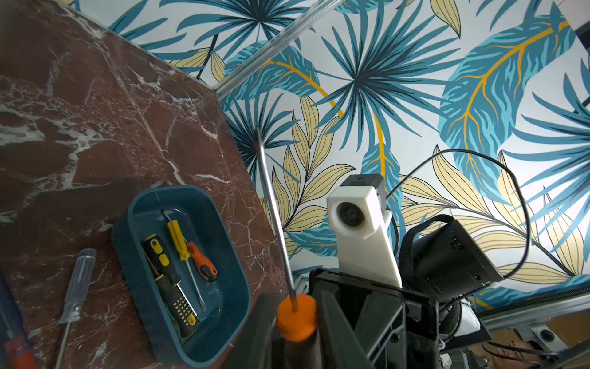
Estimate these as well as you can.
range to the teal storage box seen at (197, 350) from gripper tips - 32.2 centimeters.
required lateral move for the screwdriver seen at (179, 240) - Left.
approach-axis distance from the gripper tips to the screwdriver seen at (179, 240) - 22.0 centimeters.
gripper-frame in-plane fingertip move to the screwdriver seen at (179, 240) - Left 20.3 centimeters; down 15.9 centimeters.
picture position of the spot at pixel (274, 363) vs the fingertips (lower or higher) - Lower.
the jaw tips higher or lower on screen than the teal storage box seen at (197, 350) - Higher.
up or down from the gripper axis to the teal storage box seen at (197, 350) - Down.
